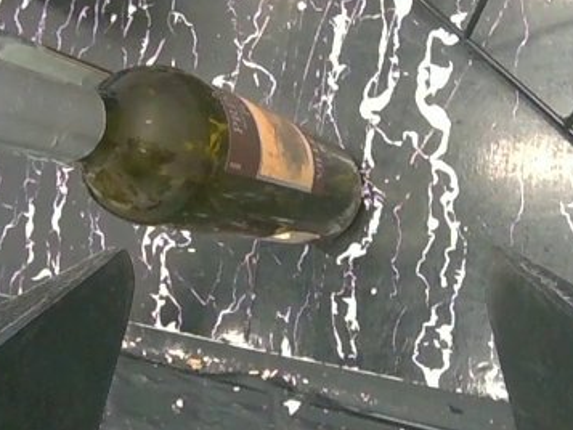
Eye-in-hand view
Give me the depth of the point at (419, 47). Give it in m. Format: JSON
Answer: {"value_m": 0.420}
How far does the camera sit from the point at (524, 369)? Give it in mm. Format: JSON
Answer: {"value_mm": 124}
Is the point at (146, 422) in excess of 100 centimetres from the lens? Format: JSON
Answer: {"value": false}
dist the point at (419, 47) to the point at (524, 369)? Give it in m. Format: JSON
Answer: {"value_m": 0.333}
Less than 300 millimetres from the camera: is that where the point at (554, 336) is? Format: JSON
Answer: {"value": true}
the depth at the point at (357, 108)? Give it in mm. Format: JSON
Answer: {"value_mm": 438}
